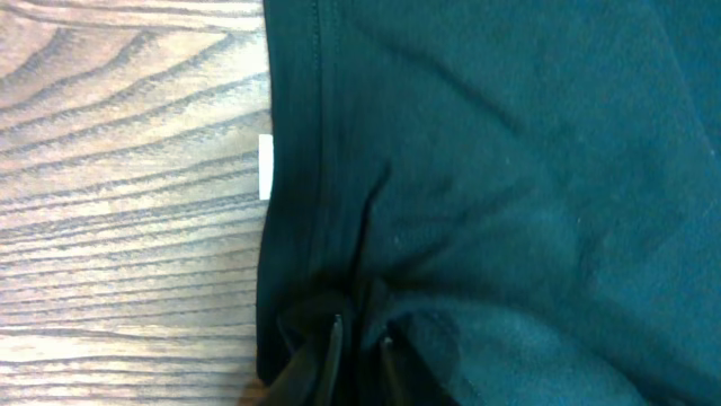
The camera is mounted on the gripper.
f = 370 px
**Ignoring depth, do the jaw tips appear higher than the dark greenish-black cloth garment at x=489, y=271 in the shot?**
No.

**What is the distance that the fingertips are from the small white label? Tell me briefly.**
Estimated at 8.9cm.

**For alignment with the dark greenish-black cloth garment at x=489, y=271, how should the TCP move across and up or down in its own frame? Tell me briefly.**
Move the gripper 5.6cm right and 2.4cm down.

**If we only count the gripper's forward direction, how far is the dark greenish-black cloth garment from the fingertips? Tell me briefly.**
Roughly 5.9cm.

